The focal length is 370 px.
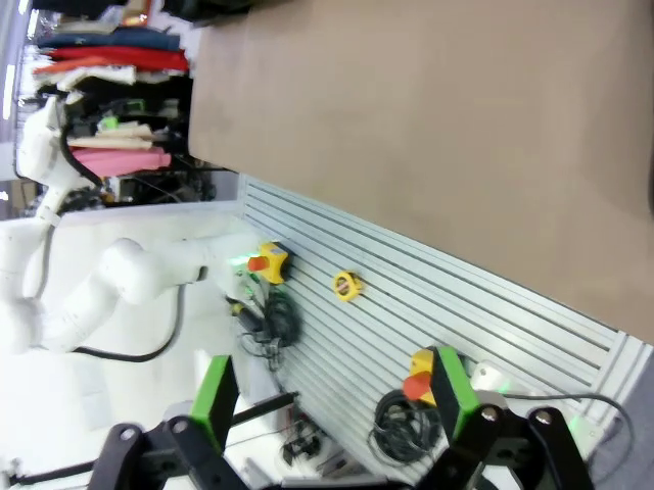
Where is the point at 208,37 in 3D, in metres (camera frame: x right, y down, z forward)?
(-0.313, -0.576, 0.845)

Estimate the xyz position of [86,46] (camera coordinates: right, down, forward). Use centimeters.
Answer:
(-110.9, -95.3, 127.0)

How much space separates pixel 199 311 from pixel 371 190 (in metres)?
1.89

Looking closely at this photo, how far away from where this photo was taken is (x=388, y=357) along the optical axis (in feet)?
2.31

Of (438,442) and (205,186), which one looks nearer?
(438,442)

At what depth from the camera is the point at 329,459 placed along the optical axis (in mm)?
896

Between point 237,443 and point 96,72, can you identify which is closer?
point 237,443

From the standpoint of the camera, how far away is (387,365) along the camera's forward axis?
2.318 ft

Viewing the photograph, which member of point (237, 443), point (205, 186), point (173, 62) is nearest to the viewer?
point (237, 443)

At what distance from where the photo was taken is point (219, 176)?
9.560 feet

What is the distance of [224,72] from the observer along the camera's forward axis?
2.604ft

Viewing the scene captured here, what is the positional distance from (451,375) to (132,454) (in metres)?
0.10

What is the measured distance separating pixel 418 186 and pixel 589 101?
0.23 meters

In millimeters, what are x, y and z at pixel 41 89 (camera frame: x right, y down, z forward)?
(-1330, -760, 1241)

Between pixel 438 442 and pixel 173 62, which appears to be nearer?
pixel 438 442

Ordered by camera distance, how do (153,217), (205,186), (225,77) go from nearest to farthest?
(225,77)
(153,217)
(205,186)

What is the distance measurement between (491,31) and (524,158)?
152 millimetres

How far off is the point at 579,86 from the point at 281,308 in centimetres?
81.8

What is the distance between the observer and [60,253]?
1524mm

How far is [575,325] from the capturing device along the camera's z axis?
0.42 meters

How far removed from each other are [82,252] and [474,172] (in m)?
1.86

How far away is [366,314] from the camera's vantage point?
0.74m

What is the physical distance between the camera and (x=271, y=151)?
678 mm
